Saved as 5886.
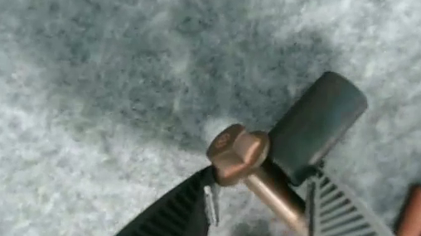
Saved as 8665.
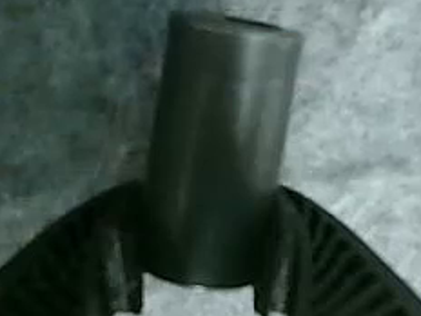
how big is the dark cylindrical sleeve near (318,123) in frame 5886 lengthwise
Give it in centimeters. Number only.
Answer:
3.4
